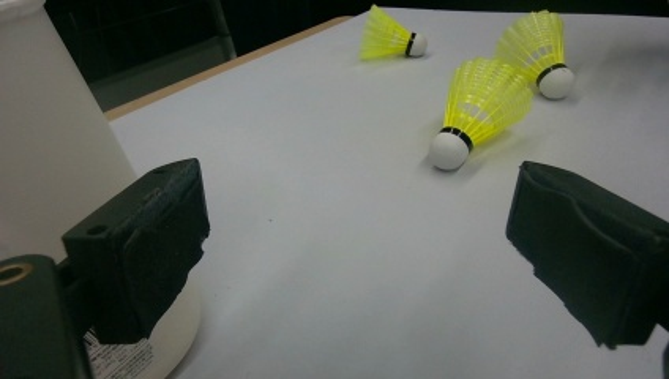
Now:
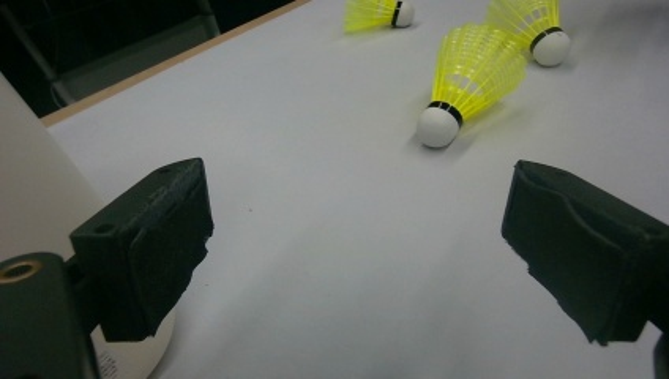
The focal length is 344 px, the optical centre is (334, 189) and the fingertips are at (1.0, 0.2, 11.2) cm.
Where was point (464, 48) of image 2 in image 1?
[475, 79]
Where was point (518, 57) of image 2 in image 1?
[525, 90]
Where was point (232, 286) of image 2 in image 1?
[252, 290]
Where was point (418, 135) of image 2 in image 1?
[430, 157]
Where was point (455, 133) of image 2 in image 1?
[465, 157]
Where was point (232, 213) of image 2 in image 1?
[253, 223]
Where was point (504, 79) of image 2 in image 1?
[511, 109]
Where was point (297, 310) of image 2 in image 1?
[310, 314]
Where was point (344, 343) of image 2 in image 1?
[353, 346]
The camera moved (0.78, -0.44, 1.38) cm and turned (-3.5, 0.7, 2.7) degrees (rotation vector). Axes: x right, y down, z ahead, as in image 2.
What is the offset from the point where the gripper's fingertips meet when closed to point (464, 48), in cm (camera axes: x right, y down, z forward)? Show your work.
In image 1: (475, 79)
Lens distortion: small
Corrected for the turn = (475, 79) rotated by (3.5, -0.7, -2.7) degrees = (467, 49)
Shift in x = 467 - 464 = 3 px, too small to triangulate
Depth ≈ 23.0 cm
Right of the camera ≈ 8.8 cm
Down from the camera ≈ -9.6 cm
From the fingertips = (right, down, depth) - fingertips = (8.8, -9.6, 23.0) - (1.0, 0.2, 11.2) = (7.8, -9.8, 11.8) cm
Would the fingertips close on that exact spot? no
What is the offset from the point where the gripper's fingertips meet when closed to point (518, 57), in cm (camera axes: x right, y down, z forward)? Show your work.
In image 1: (525, 90)
Lens distortion: small
Corrected for the turn = (525, 90) rotated by (3.5, -0.7, -2.7) degrees = (518, 59)
Shift in y = 59 - 57 = 2 px, too small to triangulate
Depth ≈ 22.9 cm
Right of the camera ≈ 12.4 cm
Down from the camera ≈ -8.9 cm
From the fingertips = (right, down, depth) - fingertips = (12.4, -8.9, 22.9) - (1.0, 0.2, 11.2) = (11.4, -9.1, 11.7) cm
Would the fingertips close on that exact spot? no
